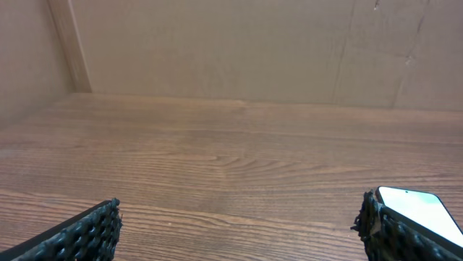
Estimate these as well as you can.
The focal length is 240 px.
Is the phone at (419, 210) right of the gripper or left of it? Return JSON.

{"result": "right"}

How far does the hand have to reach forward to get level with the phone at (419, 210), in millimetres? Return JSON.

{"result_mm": 151}

